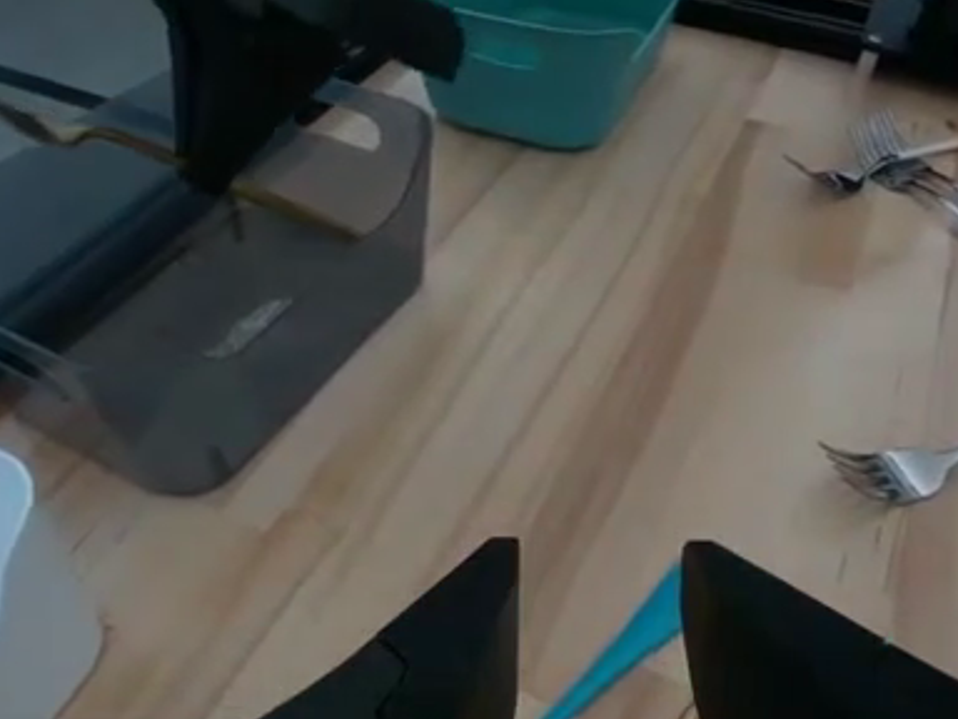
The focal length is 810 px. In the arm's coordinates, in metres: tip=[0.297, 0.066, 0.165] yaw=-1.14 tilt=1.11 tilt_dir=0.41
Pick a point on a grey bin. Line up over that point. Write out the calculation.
Grey bin: pixel (170, 308)
Going straight down, the gripper lands: below the picture
Offset right in the picture ≈ -0.184 m
Offset up in the picture ≈ 0.254 m
Picture right, in the arm's axes = (cos(yaw), sin(yaw)) = (cos(-1.14), sin(-1.14)) = (0.418, -0.909)
Picture up, in the arm's axes = (-sin(yaw), cos(yaw)) = (0.909, 0.418)
Move = offset right · picture right + offset up · picture up = -0.184 · (0.418, -0.909) + 0.254 · (0.909, 0.418) = (0.154, 0.273) m
Goal = tip + move = (0.297, 0.066) + (0.154, 0.273) = (0.451, 0.339) m
Distance to move = √(0.154² + 0.273²) = 0.313 m
Lined up before moving (within 0.02 m)? 0.313 ≥ 0.02, so no
